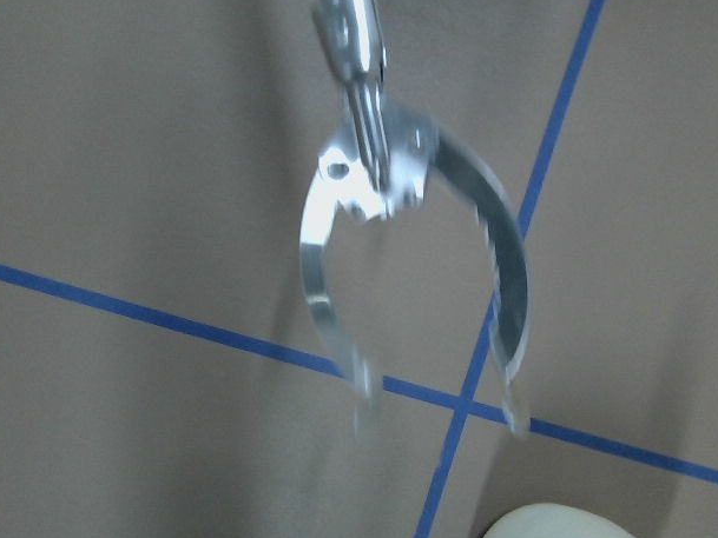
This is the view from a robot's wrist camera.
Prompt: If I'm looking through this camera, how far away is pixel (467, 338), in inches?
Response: 14.9 inches from the camera.

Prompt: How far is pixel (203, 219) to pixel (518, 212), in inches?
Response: Looks like 8.4 inches.

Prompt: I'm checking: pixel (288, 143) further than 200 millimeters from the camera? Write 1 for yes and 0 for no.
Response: 1

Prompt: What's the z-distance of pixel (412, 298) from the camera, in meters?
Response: Pixel (412, 298) sits about 0.375 meters away.

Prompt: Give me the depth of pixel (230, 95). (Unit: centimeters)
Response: Pixel (230, 95) sits about 36.0 centimeters away.

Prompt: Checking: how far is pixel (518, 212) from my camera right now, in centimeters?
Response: 37.8 centimeters from the camera.

